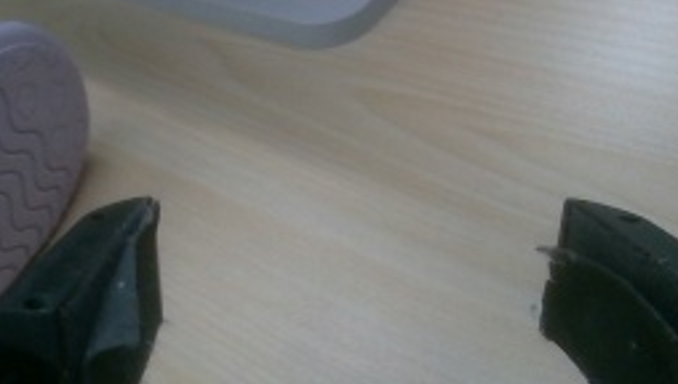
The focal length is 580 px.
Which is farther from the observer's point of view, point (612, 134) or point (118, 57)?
point (118, 57)

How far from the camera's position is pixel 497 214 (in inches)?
6.81

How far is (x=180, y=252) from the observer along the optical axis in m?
0.18

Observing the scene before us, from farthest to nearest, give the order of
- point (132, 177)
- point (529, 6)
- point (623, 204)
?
point (529, 6) → point (132, 177) → point (623, 204)

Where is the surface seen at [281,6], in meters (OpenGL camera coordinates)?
(-0.025, 0.080, -0.250)

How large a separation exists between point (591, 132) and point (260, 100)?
117 millimetres

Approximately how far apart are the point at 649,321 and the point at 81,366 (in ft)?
0.23

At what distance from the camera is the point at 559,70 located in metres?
0.21

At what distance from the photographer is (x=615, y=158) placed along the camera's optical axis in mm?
180

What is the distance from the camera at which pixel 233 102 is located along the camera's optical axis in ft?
0.74

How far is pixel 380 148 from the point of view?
198 mm

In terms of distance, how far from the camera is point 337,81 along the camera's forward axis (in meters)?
0.23

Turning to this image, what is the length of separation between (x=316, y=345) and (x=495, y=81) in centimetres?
11.6

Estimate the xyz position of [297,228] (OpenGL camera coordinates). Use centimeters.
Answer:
(-1.3, -1.1, -18.1)

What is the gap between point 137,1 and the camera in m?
0.29

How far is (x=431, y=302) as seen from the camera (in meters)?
0.16

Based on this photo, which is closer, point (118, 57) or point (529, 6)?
point (529, 6)

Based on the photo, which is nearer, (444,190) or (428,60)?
(444,190)

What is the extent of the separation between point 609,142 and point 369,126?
0.08m

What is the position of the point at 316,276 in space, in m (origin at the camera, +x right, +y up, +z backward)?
(-0.007, -0.024, -0.168)

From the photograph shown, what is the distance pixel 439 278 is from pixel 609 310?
8.0 cm

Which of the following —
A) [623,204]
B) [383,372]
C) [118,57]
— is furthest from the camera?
[118,57]

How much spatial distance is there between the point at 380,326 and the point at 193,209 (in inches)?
3.00
